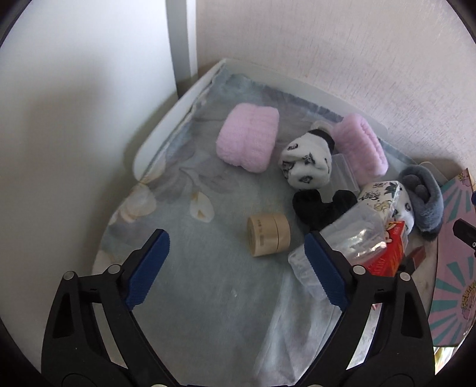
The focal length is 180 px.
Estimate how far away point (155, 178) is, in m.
0.177
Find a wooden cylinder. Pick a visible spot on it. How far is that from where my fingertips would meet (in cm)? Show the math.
Where the fingertips would meet: pixel (237, 233), depth ≈ 13.1 cm
Wooden cylinder: pixel (268, 234), depth ≈ 14.3 cm
Forward = object depth − fingertip depth = 14.3 − 13.1 = 1.2 cm
Right of the fingertips ≈ 2.5 cm
Down from the fingertips ≈ 0.5 cm
Straight-line distance = √(forward² + right² + down²) = √(1.2² + 2.5² + 0.5²) = 2.8 cm
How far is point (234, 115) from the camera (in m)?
0.174
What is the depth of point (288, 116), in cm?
23.2
